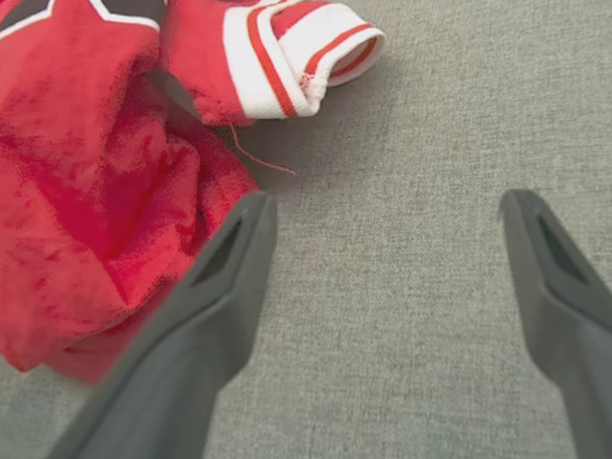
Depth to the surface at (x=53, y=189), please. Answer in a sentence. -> The surface at (x=53, y=189) lies at roughly 7 in from the camera.
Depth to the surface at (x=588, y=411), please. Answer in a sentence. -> The surface at (x=588, y=411) lies at roughly 3 in from the camera.
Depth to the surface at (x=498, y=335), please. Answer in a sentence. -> The surface at (x=498, y=335) lies at roughly 6 in from the camera.
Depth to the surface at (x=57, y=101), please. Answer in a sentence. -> The surface at (x=57, y=101) lies at roughly 6 in from the camera.
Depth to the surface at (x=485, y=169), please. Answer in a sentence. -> The surface at (x=485, y=169) lies at roughly 7 in from the camera.
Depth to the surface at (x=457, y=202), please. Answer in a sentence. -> The surface at (x=457, y=202) lies at roughly 7 in from the camera.
